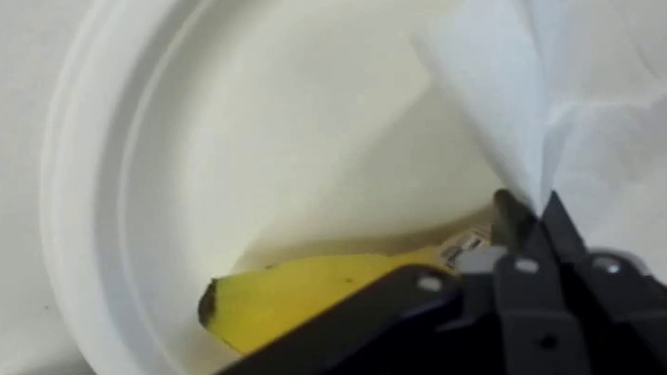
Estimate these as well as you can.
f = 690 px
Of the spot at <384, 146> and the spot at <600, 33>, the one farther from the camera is the spot at <384, 146>.
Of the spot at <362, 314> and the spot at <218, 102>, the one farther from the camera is the spot at <218, 102>.
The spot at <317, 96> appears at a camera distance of 19 cm.
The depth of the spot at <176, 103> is 19 cm.
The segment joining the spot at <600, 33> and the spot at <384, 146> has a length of 7 cm.
